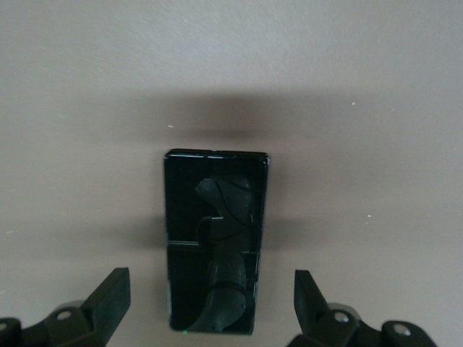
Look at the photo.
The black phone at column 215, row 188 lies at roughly 19.1 centimeters from the camera.
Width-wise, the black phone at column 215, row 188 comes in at 6.8 centimeters.
